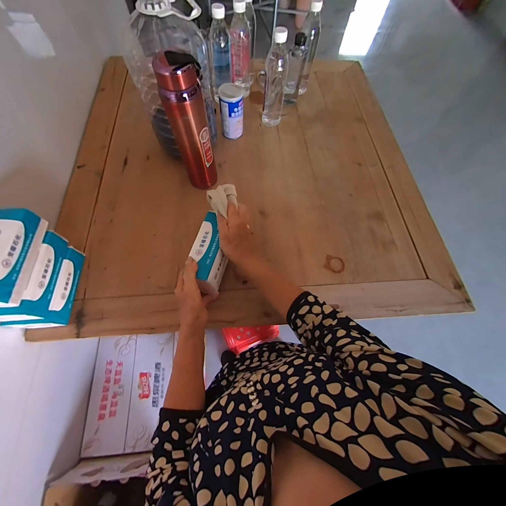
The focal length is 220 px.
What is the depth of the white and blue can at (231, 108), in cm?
63.9
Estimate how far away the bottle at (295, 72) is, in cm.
68.4
